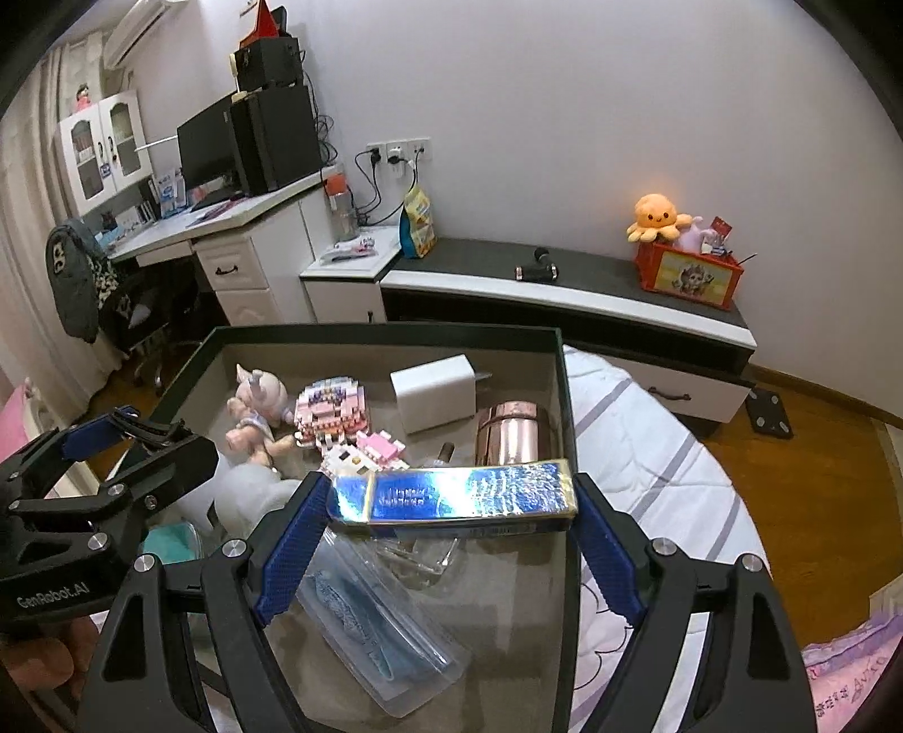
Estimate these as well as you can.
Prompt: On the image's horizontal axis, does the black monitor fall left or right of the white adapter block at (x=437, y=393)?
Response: Left

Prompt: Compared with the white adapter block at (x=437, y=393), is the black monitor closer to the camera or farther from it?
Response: Farther

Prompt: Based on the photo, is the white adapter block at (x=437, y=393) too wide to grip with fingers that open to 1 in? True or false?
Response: True

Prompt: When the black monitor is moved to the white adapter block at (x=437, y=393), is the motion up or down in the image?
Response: Down

